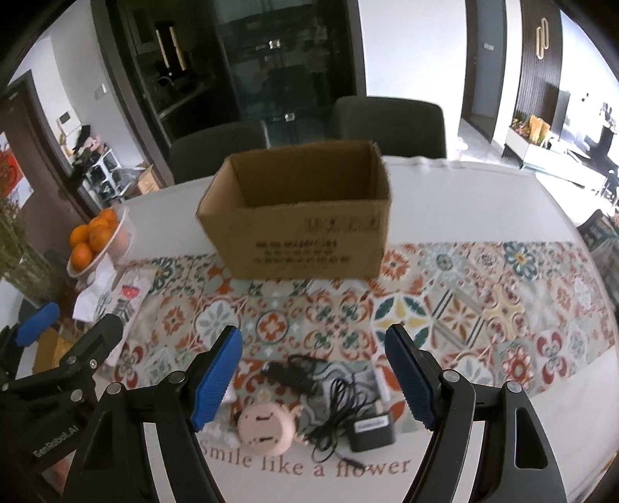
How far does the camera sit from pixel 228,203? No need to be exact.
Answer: 0.35 m.
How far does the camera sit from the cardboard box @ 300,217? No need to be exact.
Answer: 0.25 m.
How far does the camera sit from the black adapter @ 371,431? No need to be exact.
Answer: 0.21 m.
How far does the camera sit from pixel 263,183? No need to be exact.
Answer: 0.38 m.
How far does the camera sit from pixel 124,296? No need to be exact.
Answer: 0.34 m.
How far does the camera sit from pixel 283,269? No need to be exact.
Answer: 0.35 m.
